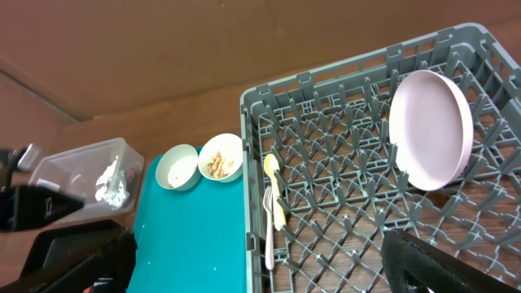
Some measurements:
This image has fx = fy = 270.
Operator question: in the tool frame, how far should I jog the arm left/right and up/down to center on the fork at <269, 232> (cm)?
1.8cm right / 28.5cm down

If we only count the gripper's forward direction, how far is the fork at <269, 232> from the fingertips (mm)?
Roughly 314mm

